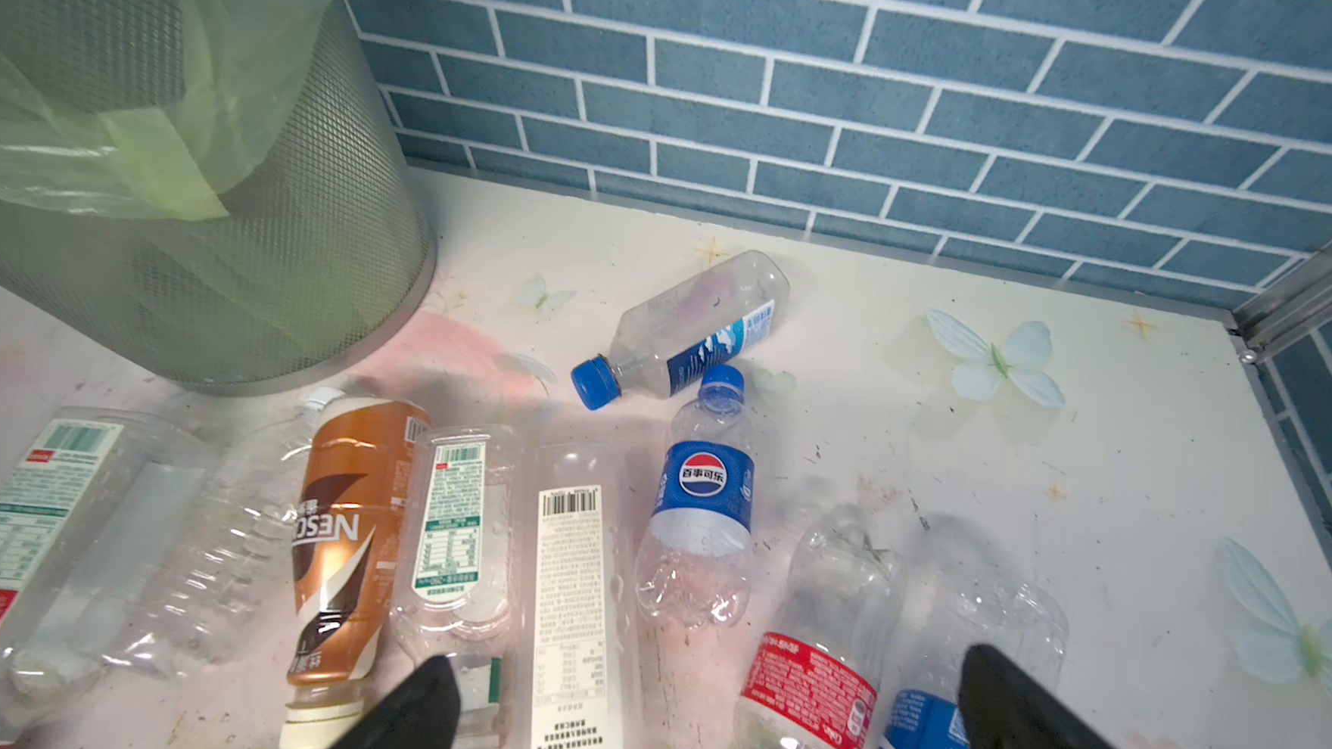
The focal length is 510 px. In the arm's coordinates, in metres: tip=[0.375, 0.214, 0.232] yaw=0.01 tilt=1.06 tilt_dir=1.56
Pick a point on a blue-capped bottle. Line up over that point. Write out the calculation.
Blue-capped bottle: pixel (698, 323)
Where the gripper would land: (684, 725)
Error right in the picture ≈ 0.008 m
Error up in the picture ≈ 0.215 m
Picture right, in the arm's axes = (cos(yaw), sin(yaw)) = (cos(0.01), sin(0.01)) = (1.000, 0.010)
Picture up, in the arm's axes = (-sin(yaw), cos(yaw)) = (-0.010, 1.000)
Move = error right * picture right + error up * picture up = 0.008 * (1.000, 0.010) + 0.215 * (-0.010, 1.000) = (0.006, 0.215) m
Goal = tip + move = (0.375, 0.214) + (0.006, 0.215) = (0.381, 0.429) m
Length of the move = sqrt(0.006^2 + 0.215^2) = 0.215 m
Already lined up (within 0.02 m)? 0.215 >= 0.02, so no
